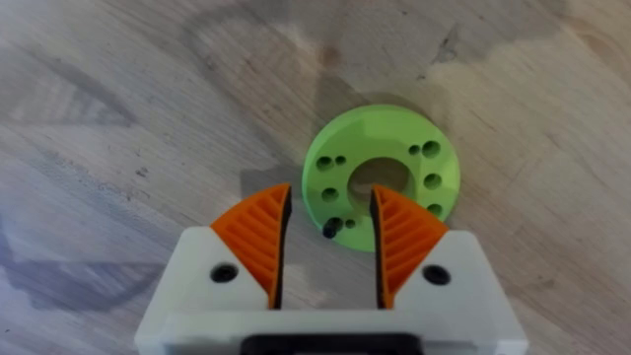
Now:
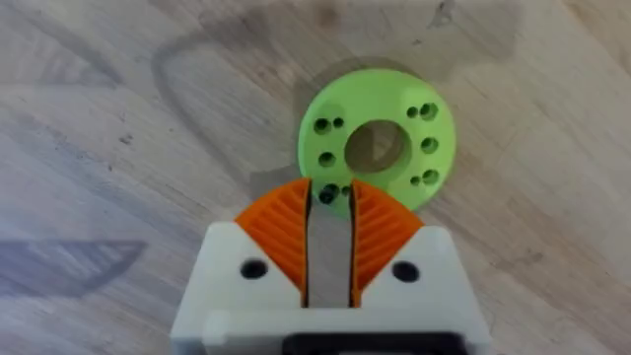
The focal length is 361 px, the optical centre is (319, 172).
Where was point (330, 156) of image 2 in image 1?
[333, 191]
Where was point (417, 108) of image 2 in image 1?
[419, 146]
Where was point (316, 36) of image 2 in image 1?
[319, 75]
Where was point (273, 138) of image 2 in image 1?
[279, 171]
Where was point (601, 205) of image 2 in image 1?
[618, 234]
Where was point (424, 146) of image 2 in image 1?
[427, 182]
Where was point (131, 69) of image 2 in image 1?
[144, 109]
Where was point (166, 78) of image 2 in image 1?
[176, 116]
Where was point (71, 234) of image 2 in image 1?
[96, 256]
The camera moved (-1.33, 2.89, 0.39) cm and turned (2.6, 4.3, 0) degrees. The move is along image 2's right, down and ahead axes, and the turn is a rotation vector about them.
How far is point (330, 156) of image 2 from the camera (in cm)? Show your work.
Same point in image 1: (333, 191)
Lens distortion: small
With the camera's turn undone = (333, 191) rotated by (-2.6, -4.3, 0) degrees = (306, 207)
Disparity in y = 207 - 156 = 51 px
Pixels from centre = 207 - 172 = 35 px
Depth = (focal length * move down - pixels from centre * move ahead) / disparity = (361 * 2.89 - 35 * 0.39) / 51 = (1043.29 - 13.65) / 51 = 1029.64 / 51 = 20.2 cm
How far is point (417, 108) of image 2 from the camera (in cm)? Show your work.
Same point in image 1: (419, 146)
Lens distortion: small
With the camera's turn undone = (419, 146) rotated by (-2.6, -4.3, 0) degrees = (390, 163)
Disparity in y = 163 - 108 = 55 px
Pixels from centre = 163 - 172 = -9 px
Depth = (focal length * move down - pixels from centre * move ahead) / disparity = (361 * 2.89 - (-9) * 0.39) / 55 = (1043.29 - (-3.51)) / 55 = 1046.8 / 55 = 19.0 cm
